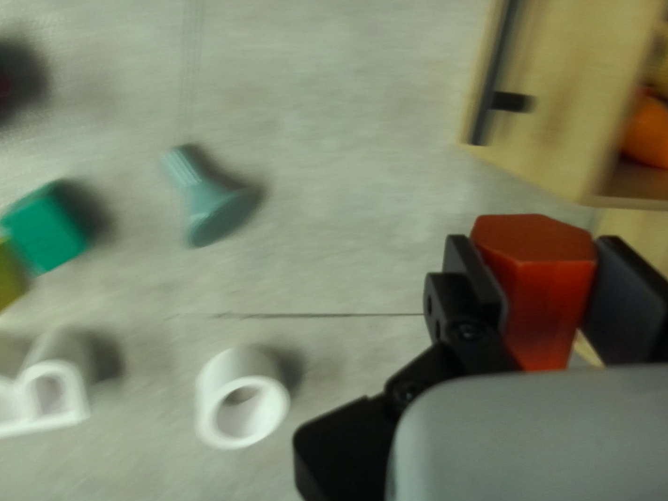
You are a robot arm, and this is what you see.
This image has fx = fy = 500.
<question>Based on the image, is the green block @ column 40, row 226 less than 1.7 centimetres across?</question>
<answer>no</answer>
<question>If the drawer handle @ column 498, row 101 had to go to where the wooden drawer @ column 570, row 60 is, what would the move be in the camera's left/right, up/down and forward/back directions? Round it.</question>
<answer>right: 3 centimetres, up: 1 centimetre and back: 3 centimetres</answer>
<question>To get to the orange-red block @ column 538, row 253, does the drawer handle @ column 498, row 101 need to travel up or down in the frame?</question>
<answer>down</answer>
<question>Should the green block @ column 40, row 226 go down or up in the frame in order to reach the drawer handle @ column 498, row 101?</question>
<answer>up</answer>
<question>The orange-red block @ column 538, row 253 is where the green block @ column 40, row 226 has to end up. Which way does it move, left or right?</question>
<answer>right</answer>
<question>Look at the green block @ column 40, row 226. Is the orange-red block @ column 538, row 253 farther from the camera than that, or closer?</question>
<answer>closer</answer>
